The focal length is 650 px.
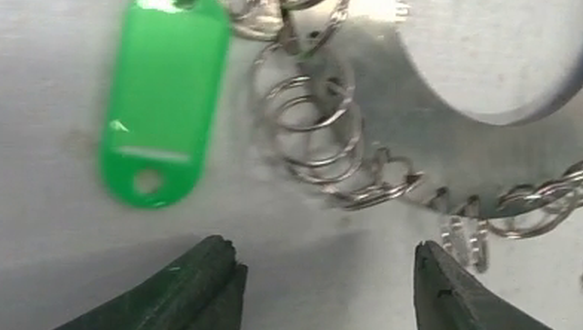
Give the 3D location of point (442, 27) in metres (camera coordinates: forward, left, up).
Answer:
(0.172, -0.041, 0.037)

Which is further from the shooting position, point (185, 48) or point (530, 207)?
point (530, 207)

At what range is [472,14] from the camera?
17.6 cm

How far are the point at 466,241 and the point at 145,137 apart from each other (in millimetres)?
102

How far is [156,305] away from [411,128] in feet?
0.311

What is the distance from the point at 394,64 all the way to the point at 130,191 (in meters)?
0.074

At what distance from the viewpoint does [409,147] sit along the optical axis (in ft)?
0.571

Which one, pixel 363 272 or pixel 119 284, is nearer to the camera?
pixel 119 284

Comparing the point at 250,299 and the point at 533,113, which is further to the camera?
the point at 533,113

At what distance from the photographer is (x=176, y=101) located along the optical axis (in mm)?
139

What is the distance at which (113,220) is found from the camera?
141 mm

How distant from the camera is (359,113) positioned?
16.5cm

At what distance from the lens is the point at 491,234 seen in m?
0.194

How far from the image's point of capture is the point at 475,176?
0.611 ft

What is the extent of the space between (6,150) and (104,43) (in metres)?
0.028

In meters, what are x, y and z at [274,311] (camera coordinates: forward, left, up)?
(0.164, 0.004, -0.037)

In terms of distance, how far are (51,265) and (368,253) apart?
0.080 meters

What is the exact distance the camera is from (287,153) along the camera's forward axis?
0.157m

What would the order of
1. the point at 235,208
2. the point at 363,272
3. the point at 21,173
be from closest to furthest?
1. the point at 21,173
2. the point at 235,208
3. the point at 363,272

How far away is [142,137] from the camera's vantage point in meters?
0.138

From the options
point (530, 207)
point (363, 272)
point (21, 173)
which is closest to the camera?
point (21, 173)

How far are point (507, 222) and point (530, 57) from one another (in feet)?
0.168

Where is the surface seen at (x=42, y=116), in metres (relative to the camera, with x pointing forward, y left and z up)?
(0.131, 0.049, 0.009)
